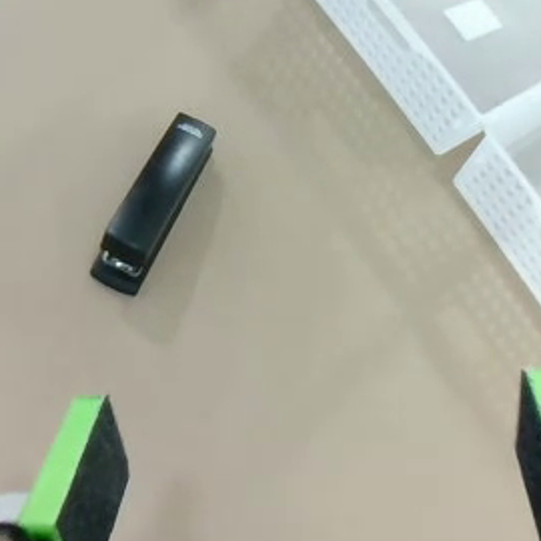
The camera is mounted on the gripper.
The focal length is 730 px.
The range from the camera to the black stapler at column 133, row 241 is 15.9 inches.
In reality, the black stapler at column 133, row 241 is 1.3 inches wide.
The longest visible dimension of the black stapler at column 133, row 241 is 4.6 inches.
